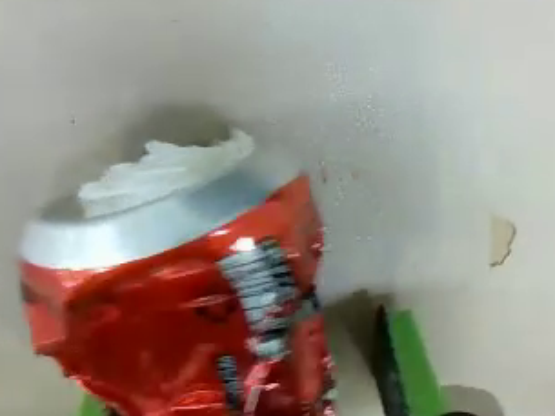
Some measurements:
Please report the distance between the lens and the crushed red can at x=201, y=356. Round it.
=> Around 0.11 m
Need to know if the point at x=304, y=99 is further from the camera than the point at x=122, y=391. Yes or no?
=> Yes
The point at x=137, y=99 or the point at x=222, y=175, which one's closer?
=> The point at x=222, y=175
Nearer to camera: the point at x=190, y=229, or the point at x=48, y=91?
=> The point at x=190, y=229
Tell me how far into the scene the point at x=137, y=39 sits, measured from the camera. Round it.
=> Around 0.14 m
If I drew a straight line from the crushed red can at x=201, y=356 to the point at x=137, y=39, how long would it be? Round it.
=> Around 0.07 m
